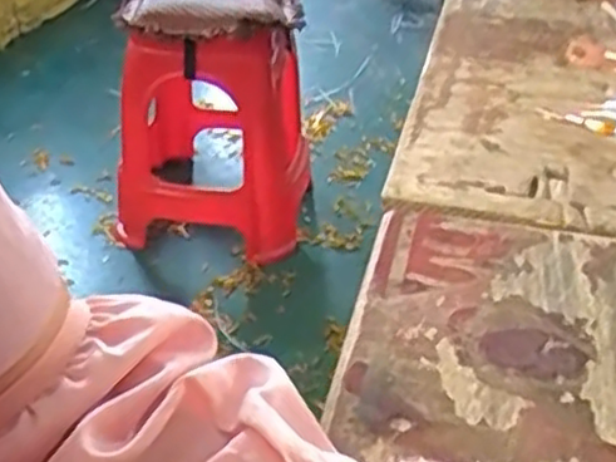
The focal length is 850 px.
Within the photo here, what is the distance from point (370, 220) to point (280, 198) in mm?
255

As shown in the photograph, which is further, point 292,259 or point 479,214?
point 292,259

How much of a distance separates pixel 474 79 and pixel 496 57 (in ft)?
0.184

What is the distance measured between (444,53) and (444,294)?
351 mm

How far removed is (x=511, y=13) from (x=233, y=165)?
140.2cm

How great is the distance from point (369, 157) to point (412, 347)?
1803mm

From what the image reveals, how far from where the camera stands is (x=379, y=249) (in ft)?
1.628

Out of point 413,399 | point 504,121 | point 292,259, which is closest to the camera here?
point 413,399

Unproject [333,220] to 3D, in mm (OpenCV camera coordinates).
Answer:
(56, -24, 1916)

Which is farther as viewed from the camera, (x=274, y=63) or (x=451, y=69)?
(x=274, y=63)

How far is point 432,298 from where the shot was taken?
1.499ft

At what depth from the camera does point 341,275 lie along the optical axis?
1782 mm

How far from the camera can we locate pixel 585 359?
1.376 ft

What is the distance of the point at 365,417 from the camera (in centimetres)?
38.5

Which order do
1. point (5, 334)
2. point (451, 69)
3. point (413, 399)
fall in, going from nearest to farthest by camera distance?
1. point (5, 334)
2. point (413, 399)
3. point (451, 69)

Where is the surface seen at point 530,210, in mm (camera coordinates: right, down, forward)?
(138, -13, 534)

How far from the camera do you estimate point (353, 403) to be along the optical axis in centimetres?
39.1

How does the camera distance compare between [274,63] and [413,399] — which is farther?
[274,63]

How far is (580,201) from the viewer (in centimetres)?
54.9

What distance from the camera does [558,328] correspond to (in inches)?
17.31

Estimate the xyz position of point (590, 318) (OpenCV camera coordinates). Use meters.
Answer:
(0.147, 0.045, 0.447)

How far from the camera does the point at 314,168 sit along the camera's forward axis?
206.4 cm

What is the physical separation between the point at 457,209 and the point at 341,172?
5.384 feet
